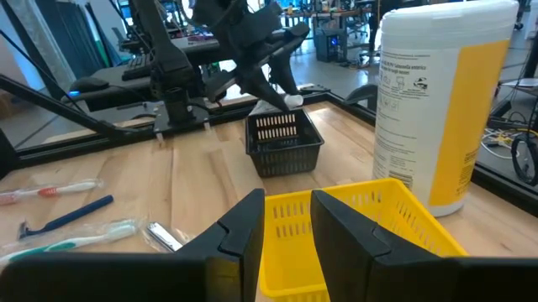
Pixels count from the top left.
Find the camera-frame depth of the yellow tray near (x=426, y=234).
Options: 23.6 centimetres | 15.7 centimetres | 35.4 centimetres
23.6 centimetres

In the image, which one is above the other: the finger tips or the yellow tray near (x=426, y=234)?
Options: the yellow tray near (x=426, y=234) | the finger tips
the finger tips

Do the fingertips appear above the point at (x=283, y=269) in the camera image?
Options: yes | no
yes

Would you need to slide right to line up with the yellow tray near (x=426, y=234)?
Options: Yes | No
Yes

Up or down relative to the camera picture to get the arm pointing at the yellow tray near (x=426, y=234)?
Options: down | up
down

